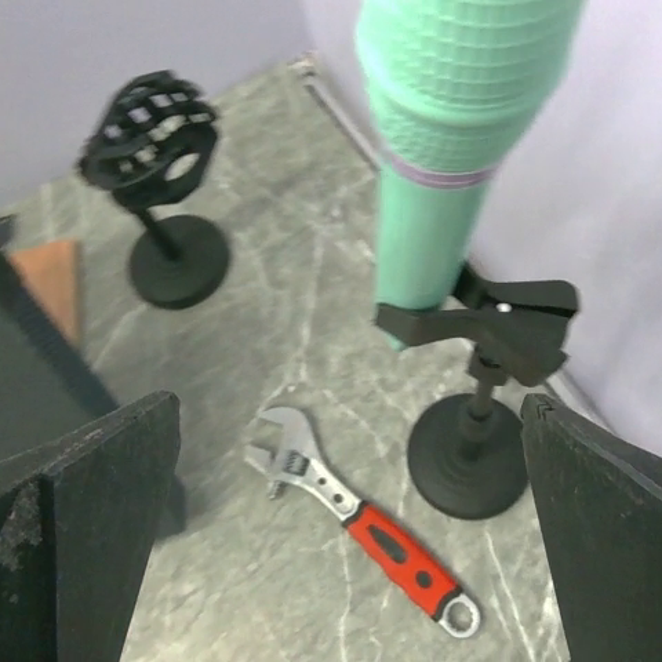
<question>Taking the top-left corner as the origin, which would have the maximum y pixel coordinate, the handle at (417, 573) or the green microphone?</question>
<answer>The handle.</answer>
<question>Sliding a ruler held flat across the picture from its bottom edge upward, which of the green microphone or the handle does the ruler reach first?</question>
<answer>The handle.</answer>
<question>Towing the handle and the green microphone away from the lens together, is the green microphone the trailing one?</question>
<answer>Yes.</answer>
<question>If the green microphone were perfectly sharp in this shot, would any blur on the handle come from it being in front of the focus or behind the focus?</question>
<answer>Behind the focus.</answer>
